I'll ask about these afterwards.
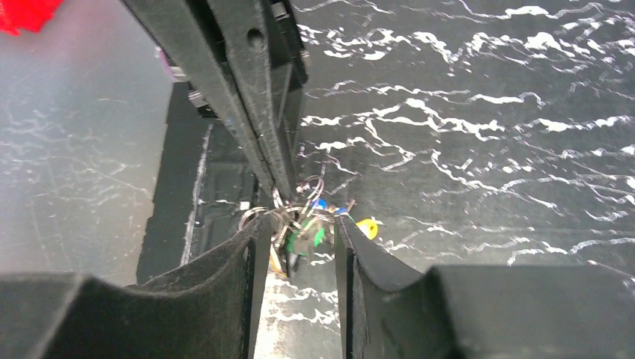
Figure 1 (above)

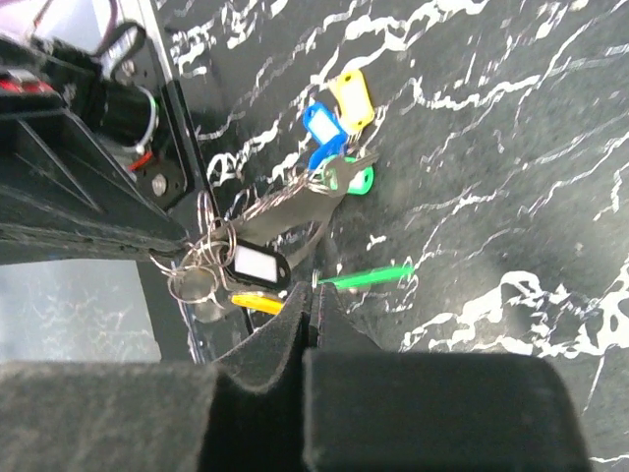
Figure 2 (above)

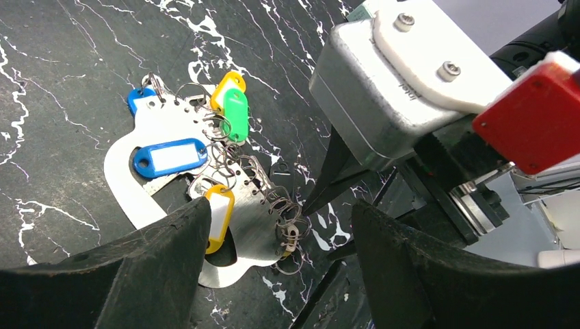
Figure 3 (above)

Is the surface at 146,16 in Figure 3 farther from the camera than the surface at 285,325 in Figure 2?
yes
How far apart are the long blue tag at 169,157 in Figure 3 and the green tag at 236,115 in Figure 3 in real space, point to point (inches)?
~2.7 inches
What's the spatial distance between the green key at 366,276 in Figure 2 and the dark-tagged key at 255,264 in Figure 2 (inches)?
~3.9 inches
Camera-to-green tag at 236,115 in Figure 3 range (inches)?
~9.6 inches
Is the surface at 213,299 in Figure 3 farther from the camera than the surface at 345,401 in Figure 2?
yes
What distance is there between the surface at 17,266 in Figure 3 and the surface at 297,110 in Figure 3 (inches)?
~9.5 inches
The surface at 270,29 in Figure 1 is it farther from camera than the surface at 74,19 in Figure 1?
no
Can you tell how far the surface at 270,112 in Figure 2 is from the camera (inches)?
~14.2 inches
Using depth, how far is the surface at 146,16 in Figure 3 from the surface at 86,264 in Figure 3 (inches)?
~8.9 inches
